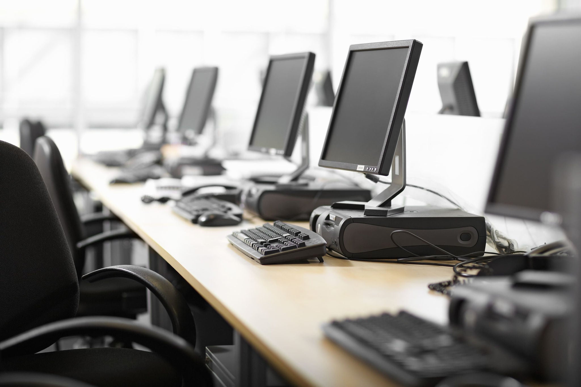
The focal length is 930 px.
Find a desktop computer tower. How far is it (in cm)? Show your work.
Pixel: (411, 220)
Edges: (310, 227), (484, 232)
Size in the image = √((484 − 310)² + (232 − 227)²) = 174 px
Real size ≈ 39.8 cm
Distance = focal length × real size / size in the image = 930 × 39.8 / 174 = 212.7 cm
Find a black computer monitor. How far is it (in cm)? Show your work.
Pixel: (371, 106)
Edges: (349, 170), (395, 41)
Size in the image = √((395 − 349)² + (170 − 41)²) = 137 px
Real size ≈ 32.7 cm
Distance = focal length × real size / size in the image = 930 × 32.7 / 137 = 222.0 cm
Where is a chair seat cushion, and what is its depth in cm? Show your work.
Pixel: (112, 297)
Edges: (79, 298), (146, 297)
Size in the image = √((146 − 79)² + (298 − 297)²) = 67 px
Real size ≈ 19.0 cm
Distance = focal length × real size / size in the image = 930 × 19.0 / 67 = 263.7 cm
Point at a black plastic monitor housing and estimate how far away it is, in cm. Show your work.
Pixel: (395, 111)
Edges: (358, 170), (405, 40)
Size in the image = √((405 − 358)² + (170 − 40)²) = 138 px
Real size ≈ 31.1 cm
Distance = focal length × real size / size in the image = 930 × 31.1 / 138 = 209.6 cm
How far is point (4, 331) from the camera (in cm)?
195.6
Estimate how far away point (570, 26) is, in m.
1.606
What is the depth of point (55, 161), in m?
2.621
